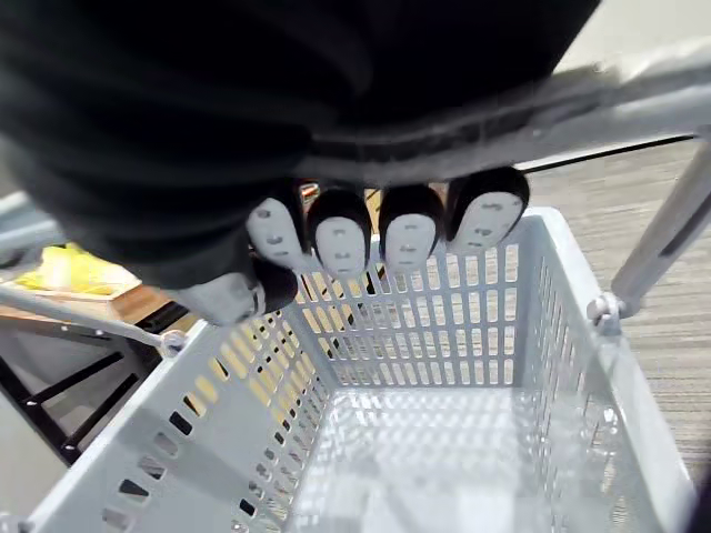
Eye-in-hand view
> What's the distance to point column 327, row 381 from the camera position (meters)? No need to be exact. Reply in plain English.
Along the camera's viewing axis, point column 327, row 381 is 0.39 meters out.
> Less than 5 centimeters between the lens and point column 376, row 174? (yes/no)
No
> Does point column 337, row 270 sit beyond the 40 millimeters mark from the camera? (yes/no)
Yes
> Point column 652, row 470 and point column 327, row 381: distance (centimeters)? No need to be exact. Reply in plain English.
The distance separating point column 652, row 470 and point column 327, row 381 is roughly 34 centimeters.
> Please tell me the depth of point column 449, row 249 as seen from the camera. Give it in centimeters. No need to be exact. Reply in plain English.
The camera sees point column 449, row 249 at a depth of 9 centimeters.
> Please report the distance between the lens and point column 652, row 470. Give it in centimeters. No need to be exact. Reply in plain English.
Point column 652, row 470 sits 8 centimeters from the camera.
